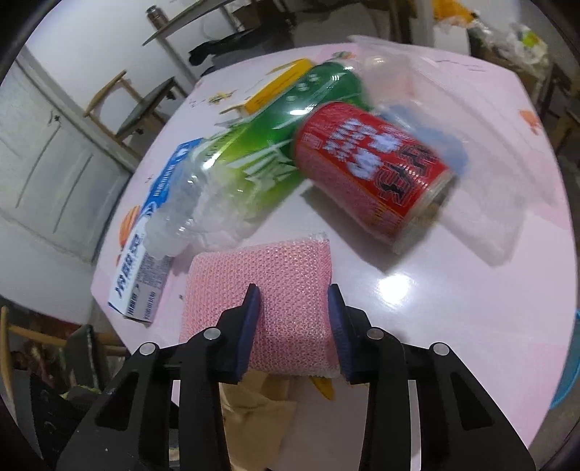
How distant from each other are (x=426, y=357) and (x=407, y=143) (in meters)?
0.099

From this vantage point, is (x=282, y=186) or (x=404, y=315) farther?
(x=282, y=186)

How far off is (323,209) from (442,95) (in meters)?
0.203

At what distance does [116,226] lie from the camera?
0.273 meters

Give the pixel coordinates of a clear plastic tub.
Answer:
(452, 108)

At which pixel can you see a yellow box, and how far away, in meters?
[279,83], 0.200 meters

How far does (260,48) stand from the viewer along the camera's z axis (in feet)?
2.292

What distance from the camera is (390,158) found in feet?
0.315

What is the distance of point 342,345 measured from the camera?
0.257 feet

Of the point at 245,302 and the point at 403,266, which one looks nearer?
the point at 245,302

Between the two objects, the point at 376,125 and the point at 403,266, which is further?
the point at 403,266

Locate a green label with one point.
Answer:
[253,163]

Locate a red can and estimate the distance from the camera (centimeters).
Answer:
(373, 170), 10.1 centimeters

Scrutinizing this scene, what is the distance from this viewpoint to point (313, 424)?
0.105m

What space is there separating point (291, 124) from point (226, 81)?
1.159ft

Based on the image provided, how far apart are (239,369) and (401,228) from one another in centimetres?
9.1

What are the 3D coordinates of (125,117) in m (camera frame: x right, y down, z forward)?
(-1.108, -0.790, 0.973)

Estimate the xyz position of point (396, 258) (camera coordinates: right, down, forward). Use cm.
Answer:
(6.5, 1.3, 13.3)

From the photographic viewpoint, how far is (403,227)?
0.317 ft

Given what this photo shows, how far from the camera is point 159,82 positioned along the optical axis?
1.065m

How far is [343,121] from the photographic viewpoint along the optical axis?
0.115 metres
